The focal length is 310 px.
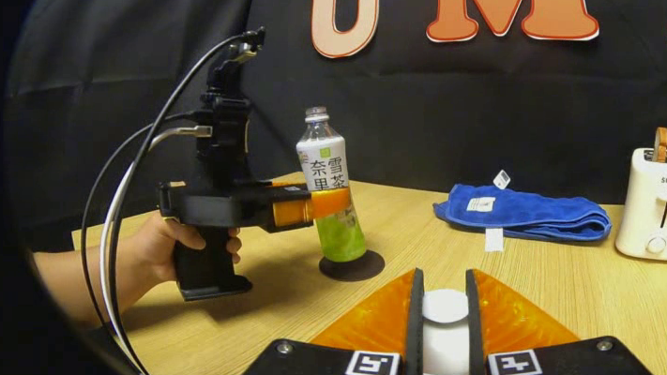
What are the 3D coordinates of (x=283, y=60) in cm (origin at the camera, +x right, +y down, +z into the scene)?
(-19.3, -45.7, 91.7)

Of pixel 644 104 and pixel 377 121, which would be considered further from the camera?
pixel 377 121

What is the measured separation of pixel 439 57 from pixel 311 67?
0.411 m

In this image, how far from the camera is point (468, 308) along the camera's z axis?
111 mm

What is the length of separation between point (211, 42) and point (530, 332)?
3.937 feet

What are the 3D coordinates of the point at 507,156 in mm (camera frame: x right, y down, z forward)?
(354, -67, 536)

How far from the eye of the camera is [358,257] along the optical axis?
399mm

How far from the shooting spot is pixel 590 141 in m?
0.400

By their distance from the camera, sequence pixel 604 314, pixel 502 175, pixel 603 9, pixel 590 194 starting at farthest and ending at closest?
1. pixel 502 175
2. pixel 590 194
3. pixel 603 9
4. pixel 604 314

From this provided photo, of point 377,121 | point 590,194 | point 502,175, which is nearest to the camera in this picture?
point 590,194

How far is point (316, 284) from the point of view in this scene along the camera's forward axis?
1.252 ft

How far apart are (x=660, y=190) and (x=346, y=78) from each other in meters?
0.741

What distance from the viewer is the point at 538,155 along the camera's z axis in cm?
48.7

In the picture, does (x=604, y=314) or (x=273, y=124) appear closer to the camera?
(x=604, y=314)

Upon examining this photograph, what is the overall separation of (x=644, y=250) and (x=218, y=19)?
1.376 metres

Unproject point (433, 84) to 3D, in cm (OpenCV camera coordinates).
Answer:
(21.0, -25.3, 58.8)

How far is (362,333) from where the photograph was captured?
107 mm

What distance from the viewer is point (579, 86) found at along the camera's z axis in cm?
37.7

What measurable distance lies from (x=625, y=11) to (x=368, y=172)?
2.416ft

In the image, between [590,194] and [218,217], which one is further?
[590,194]

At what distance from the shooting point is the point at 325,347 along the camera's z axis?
91mm

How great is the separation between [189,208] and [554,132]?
1.949 ft

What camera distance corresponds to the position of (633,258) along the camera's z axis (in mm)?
253
